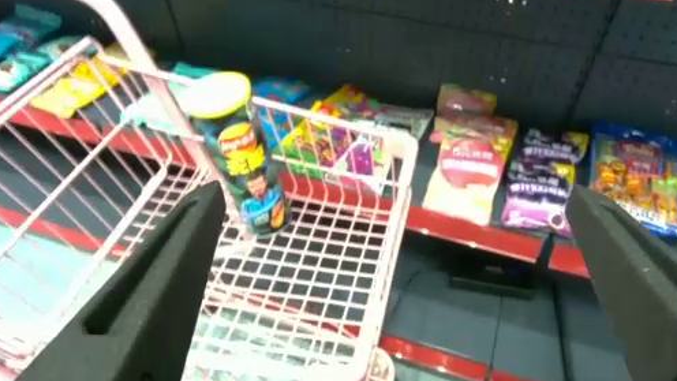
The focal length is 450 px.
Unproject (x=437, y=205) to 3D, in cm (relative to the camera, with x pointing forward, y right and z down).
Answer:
(72.3, 16.4, 2.6)

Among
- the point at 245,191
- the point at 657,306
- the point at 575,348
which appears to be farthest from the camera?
the point at 575,348

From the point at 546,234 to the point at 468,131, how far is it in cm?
24.7

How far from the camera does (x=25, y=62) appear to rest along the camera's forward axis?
1.072 meters

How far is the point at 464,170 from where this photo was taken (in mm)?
744

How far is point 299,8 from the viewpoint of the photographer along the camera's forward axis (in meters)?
0.890

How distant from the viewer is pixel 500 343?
0.966m

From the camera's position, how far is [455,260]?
3.511 feet

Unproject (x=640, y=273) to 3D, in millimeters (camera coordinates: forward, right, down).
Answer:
(87, 63, 17)

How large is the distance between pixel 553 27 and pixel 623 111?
0.208m

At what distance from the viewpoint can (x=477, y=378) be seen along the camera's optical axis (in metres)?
0.935

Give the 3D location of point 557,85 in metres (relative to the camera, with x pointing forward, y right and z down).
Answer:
(0.802, 0.403, -0.193)

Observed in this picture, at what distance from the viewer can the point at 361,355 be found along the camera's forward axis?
0.338 m

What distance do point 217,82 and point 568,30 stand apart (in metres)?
0.589

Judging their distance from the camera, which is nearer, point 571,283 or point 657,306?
point 657,306

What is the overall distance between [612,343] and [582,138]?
504 mm

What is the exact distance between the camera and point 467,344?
969mm

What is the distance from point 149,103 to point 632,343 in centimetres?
93.8

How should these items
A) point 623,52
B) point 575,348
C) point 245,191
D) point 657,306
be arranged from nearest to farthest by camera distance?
point 657,306
point 245,191
point 623,52
point 575,348

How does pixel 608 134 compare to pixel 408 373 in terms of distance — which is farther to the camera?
pixel 408 373

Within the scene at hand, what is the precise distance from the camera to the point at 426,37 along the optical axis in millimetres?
833

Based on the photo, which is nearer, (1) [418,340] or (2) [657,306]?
(2) [657,306]

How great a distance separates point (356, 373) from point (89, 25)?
1167 millimetres
